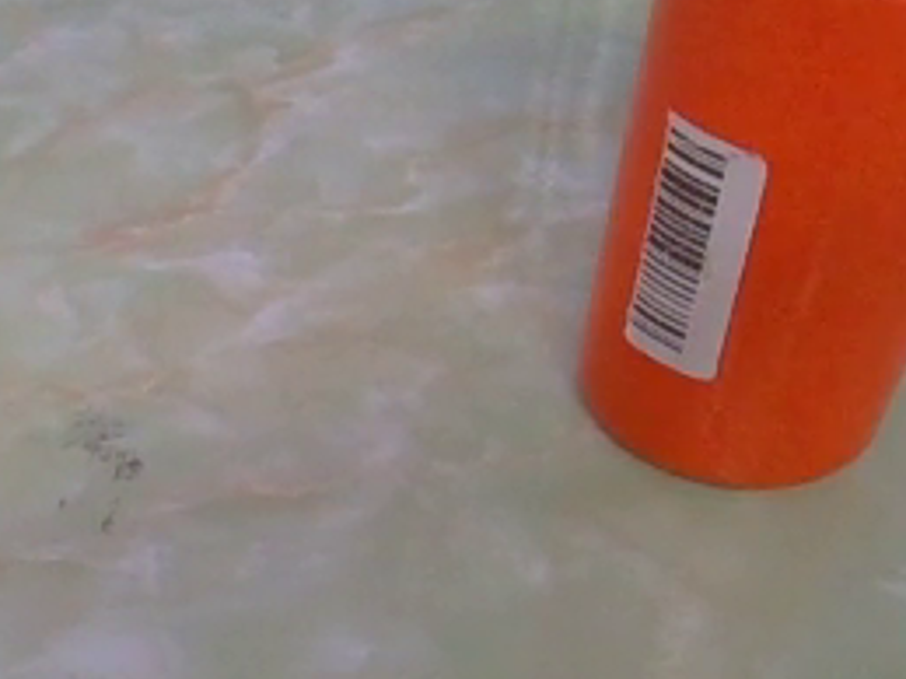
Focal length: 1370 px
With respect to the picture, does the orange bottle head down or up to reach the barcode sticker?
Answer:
down
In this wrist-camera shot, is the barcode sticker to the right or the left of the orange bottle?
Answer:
left
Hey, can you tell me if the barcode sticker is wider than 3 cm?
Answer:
no
